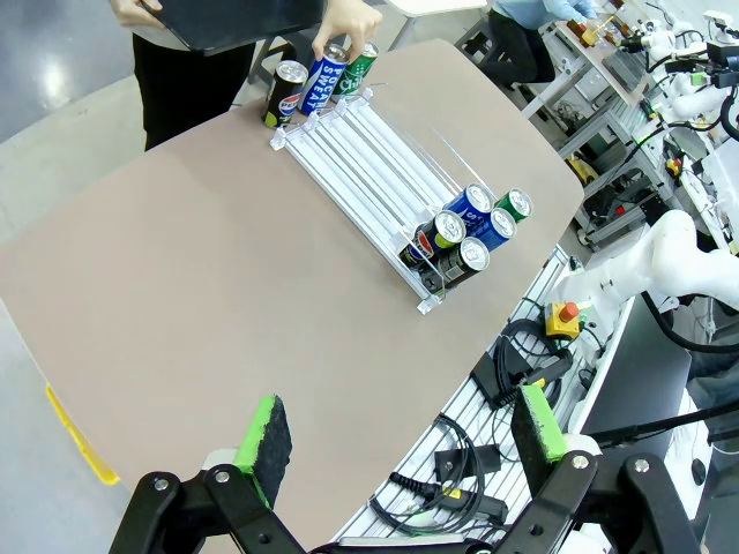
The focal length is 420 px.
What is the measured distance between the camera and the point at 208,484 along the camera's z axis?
0.293 feet

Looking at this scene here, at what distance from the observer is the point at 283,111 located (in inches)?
24.98

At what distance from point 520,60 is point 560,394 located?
2.281 m

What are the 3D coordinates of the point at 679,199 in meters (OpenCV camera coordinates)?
(1.736, -0.464, 1.853)

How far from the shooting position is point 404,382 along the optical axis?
607 mm

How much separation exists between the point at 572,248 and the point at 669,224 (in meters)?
1.687

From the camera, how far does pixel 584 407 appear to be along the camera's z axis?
2.839 ft

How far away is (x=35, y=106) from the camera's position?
1.317m

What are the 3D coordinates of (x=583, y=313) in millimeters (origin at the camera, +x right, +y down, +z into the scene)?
(548, 80, 972)

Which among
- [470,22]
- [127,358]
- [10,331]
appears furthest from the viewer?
[470,22]

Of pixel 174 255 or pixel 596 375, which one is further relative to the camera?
pixel 596 375

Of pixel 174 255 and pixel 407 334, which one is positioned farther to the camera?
pixel 407 334

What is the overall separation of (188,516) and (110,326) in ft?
1.537

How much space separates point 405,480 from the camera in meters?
0.685

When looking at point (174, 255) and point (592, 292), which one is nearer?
point (174, 255)

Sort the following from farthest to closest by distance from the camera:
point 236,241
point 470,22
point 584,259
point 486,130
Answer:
1. point 470,22
2. point 584,259
3. point 486,130
4. point 236,241

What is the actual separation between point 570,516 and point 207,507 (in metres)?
0.086

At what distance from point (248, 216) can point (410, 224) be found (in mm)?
273

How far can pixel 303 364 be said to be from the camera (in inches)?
21.81

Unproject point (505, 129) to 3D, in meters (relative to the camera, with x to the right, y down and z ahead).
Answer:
(0.340, -0.381, 0.964)

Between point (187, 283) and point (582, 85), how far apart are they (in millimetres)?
3966

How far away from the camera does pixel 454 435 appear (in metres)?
0.764

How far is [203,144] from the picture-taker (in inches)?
23.76
